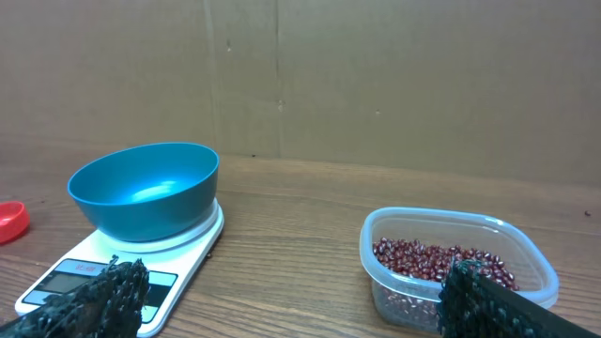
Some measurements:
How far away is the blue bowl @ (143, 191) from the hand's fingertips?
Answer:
40 centimetres
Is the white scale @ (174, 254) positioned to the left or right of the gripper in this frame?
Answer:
left
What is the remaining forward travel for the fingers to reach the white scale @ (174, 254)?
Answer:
20 centimetres
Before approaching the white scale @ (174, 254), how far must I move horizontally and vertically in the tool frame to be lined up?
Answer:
14 centimetres left, then 16 centimetres down
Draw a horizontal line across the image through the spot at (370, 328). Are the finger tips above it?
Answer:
yes
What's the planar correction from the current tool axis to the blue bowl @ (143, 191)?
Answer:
22 centimetres left, then 14 centimetres down
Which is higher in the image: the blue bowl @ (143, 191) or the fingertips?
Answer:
the blue bowl @ (143, 191)
